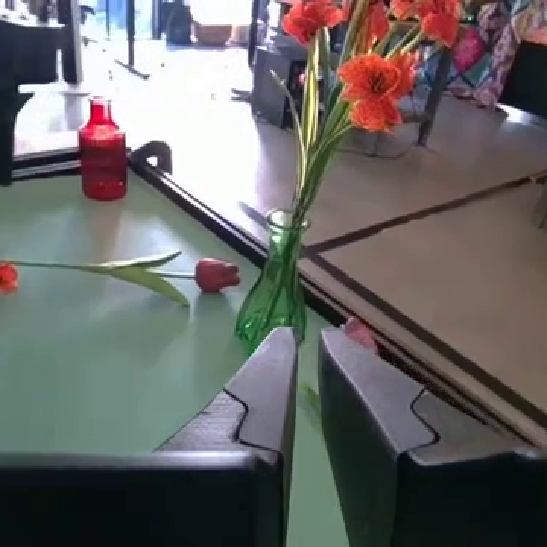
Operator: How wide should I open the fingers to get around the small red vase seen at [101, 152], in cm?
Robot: Somewhere near 5.7 cm.
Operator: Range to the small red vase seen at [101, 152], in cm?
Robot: I'd say 62.7 cm.
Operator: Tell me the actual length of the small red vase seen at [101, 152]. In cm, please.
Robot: close to 13.2 cm
